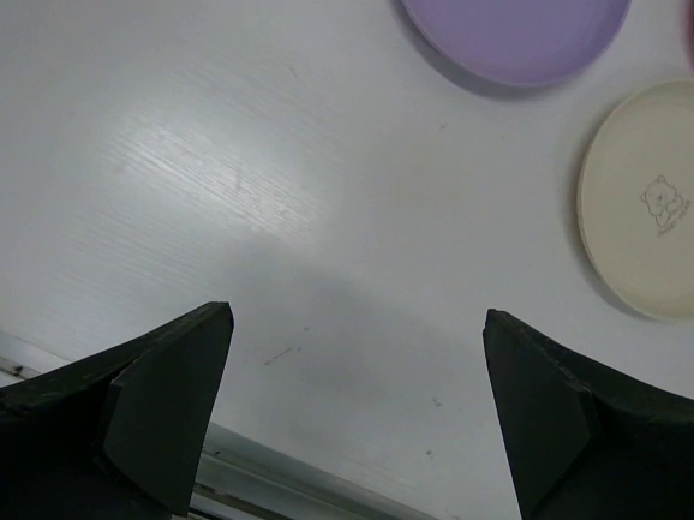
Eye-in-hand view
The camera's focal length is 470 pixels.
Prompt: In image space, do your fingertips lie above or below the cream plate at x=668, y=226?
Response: below

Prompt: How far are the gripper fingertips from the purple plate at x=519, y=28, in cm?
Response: 31.4 centimeters

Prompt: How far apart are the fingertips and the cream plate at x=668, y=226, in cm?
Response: 36.8 centimeters

